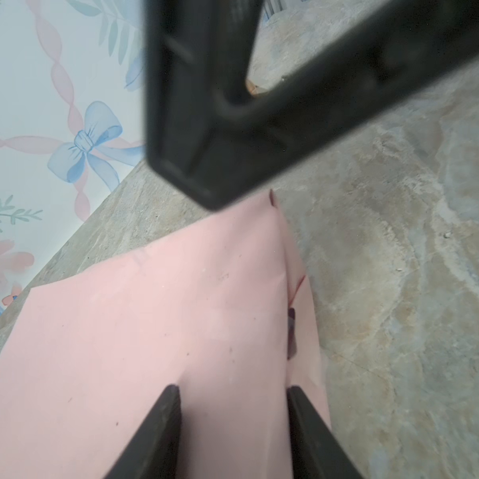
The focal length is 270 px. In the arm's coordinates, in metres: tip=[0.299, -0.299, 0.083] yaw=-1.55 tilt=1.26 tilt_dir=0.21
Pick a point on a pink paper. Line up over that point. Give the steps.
Pink paper: pixel (174, 313)
Spot straight below the gripper: (233, 400)
Error right in the image ≈ -0.028 m
Error up in the image ≈ 0.037 m
Image right, in the arm's axes = (cos(yaw), sin(yaw)) = (cos(-1.55), sin(-1.55)) = (0.021, -1.000)
Image up, in the arm's axes = (-sin(yaw), cos(yaw)) = (1.000, 0.021)
Move = error right · image right + error up · image up = -0.028 · (0.021, -1.000) + 0.037 · (1.000, 0.021) = (0.036, 0.029) m
Goal = tip + move = (0.299, -0.299) + (0.036, 0.029) = (0.335, -0.270) m
Length of the move = √(0.036² + 0.029²) = 0.046 m
Lined up before moving (within 0.02 m)? 0.046 ≥ 0.02, so no
